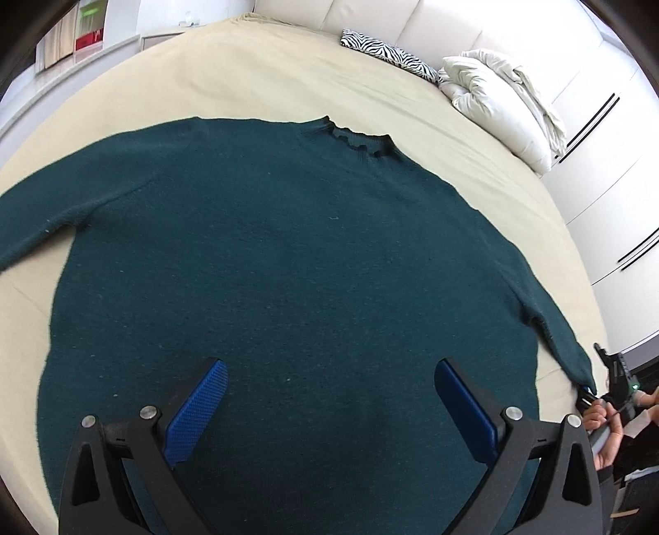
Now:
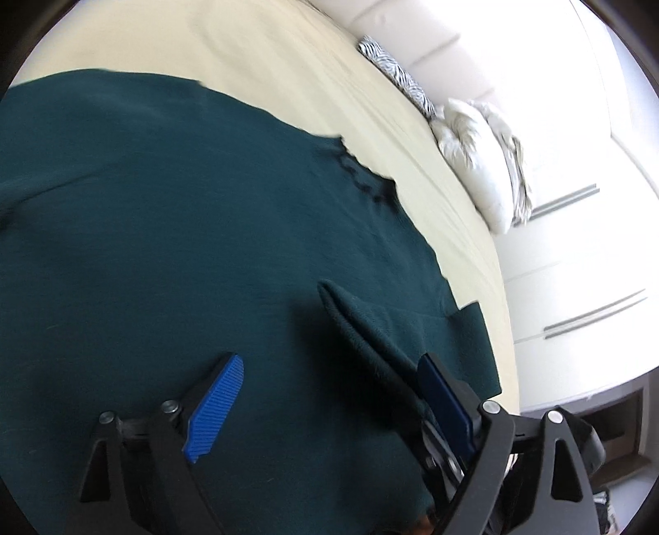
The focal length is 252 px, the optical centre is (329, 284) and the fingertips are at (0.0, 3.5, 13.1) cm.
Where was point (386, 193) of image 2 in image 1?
[385, 147]
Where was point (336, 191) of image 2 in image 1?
[334, 156]
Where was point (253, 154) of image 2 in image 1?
[251, 148]
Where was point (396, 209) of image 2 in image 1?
[398, 157]
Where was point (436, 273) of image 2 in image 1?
[462, 205]
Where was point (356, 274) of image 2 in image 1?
[367, 212]
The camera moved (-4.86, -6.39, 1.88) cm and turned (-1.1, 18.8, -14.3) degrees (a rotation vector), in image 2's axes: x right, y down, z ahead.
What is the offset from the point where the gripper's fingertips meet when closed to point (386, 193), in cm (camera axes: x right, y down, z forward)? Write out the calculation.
In image 1: (385, 147)
Lens distortion: too large to triangulate
Estimated depth: about 29.2 cm
Right of the camera: about 7.0 cm
Down from the camera: about -11.3 cm
From the fingertips = (right, down, depth) - fingertips = (7.0, -11.3, 29.2) - (0.0, 3.5, 13.1) = (7.0, -14.8, 16.1) cm
If I closed now, would that point be between the fingertips? no
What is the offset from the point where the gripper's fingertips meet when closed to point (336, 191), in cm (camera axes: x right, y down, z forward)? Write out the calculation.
In image 1: (334, 156)
Lens distortion: small
With the camera's turn undone = (334, 156) rotated by (1.1, -18.8, 14.3) degrees = (284, 141)
Shift in x = 284 - 336 = -52 px
Pixels from centre = 284 - 329 = -45 px
Depth = (focal length * move right - pixels from centre * move ahead) / shift = (252 * (-4.86) - (-45) * 1.88) / (-52) = (-1224.72 - (-84.6)) / (-52) = -1140.12 / (-52) = 21.9 cm
Right of the camera: about 0.7 cm
Down from the camera: about -8.5 cm
From the fingertips = (right, down, depth) - fingertips = (0.7, -8.5, 21.9) - (0.0, 3.5, 13.1) = (0.7, -12.0, 8.8) cm
If I closed now, would that point be between the fingertips? no
